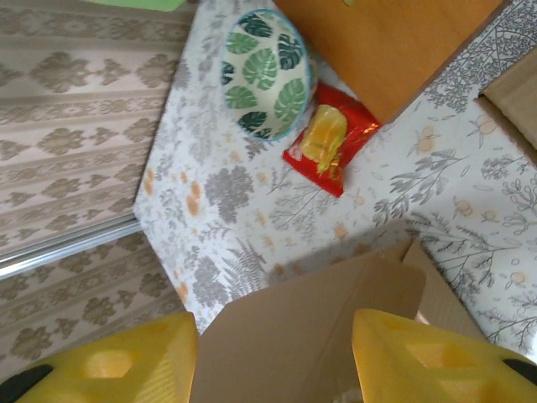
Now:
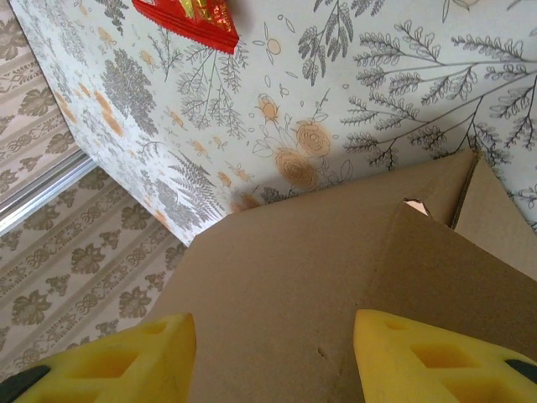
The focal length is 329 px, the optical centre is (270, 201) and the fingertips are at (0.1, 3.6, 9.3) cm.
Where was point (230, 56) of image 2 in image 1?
[327, 196]
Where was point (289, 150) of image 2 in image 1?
[343, 259]
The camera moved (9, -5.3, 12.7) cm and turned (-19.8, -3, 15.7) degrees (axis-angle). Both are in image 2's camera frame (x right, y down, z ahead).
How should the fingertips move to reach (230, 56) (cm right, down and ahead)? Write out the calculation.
Same point in image 1: (327, 196)
Lens distortion: small
Corrected for the turn = (327, 196) rotated by (19.8, 3, -15.7) degrees = (330, 58)
Parallax in x = 330 - 230 = 100 px
Pixels from centre = 330 - 270 = 60 px
Depth = (focal length * move right - pixels from centre * move ahead) / parallax = (329 * 9 - 60 * 12.7) / 100 = (2961 - 762) / 100 = 2199 / 100 = 22.0 cm
Right of the camera = (x - centre x) * depth / focal length = (230 - 270) * 22.0 / 329 = -2.7 cm
Down from the camera = (y - centre y) * depth / focal length = (56 - 201) * 22.0 / 329 = -9.7 cm
Offset = (right, down, depth) - fingertips = (-2.7, -9.7, 22.0) - (0.1, 3.6, 9.3) = (-2.8, -13.3, 12.7) cm
Between the fingers? no
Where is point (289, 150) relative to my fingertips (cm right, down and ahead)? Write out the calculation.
Same point in image 1: (343, 259)
Lens distortion: small
Corrected for the turn = (343, 259) rotated by (19.8, 3, -15.7) degrees = (360, 121)
Parallax in x = 360 - 289 = 71 px
Pixels from centre = 360 - 270 = 90 px
Depth = (focal length * move right - pixels from centre * move ahead) / parallax = (329 * 9 - 90 * 12.7) / 71 = (2961 - 1143) / 71 = 1818 / 71 = 25.6 cm
Right of the camera = (x - centre x) * depth / focal length = (289 - 270) * 25.6 / 329 = 1.5 cm
Down from the camera = (y - centre y) * depth / focal length = (150 - 201) * 25.6 / 329 = -4.0 cm
Offset = (right, down, depth) - fingertips = (1.5, -4.0, 25.6) - (0.1, 3.6, 9.3) = (1.4, -7.6, 16.3) cm
Between the fingers? no
